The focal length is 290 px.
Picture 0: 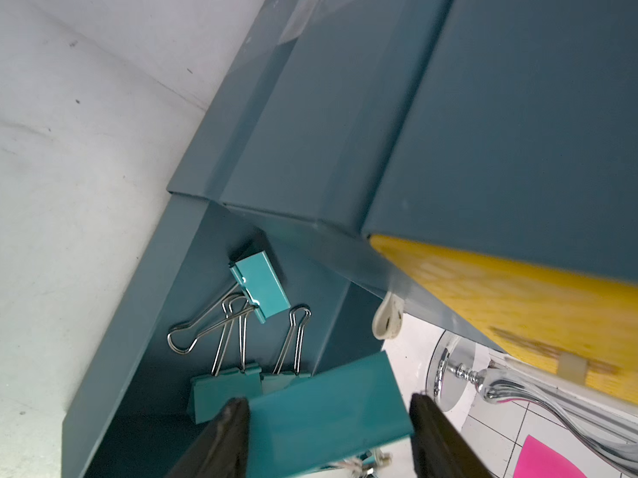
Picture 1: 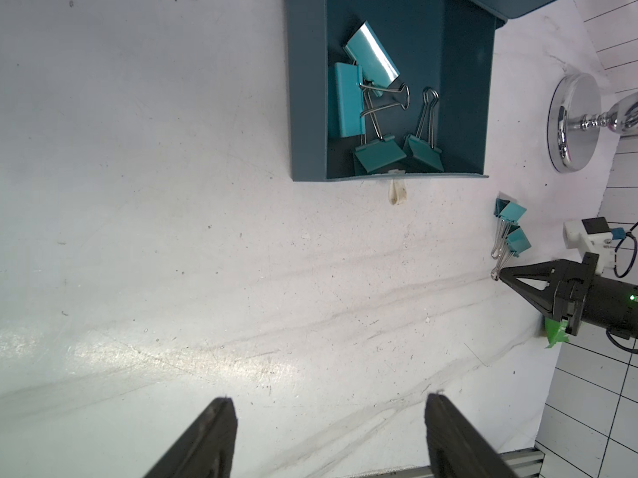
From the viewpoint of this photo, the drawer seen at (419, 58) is 305 millimetres away.
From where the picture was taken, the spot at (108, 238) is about 189 millimetres away.
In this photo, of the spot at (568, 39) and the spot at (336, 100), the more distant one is the spot at (568, 39).
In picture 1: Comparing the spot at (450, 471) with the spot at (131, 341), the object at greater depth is the spot at (131, 341).
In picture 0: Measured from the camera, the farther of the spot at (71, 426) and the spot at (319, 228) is the spot at (71, 426).
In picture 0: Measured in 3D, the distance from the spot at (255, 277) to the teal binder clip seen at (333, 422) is 137 millimetres.
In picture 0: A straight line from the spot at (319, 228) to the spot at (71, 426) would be 172 millimetres long.
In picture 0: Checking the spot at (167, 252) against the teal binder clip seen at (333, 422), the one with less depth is the teal binder clip seen at (333, 422).
